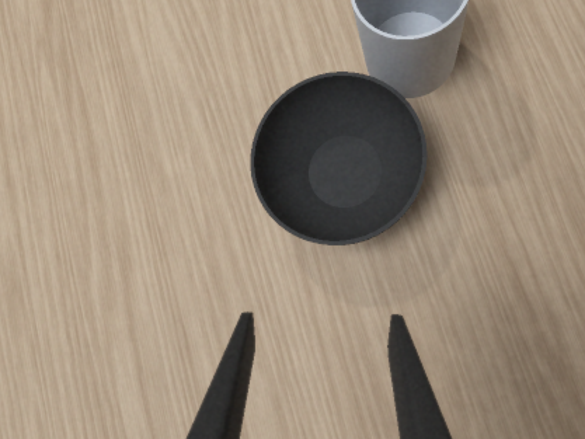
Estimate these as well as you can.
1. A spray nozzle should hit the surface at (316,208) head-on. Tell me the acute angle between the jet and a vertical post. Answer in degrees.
38°
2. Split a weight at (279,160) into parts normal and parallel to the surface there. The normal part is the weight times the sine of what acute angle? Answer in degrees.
39°
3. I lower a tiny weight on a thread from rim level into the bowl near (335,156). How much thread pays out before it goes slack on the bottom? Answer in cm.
3 cm
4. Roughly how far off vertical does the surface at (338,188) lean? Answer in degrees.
90°
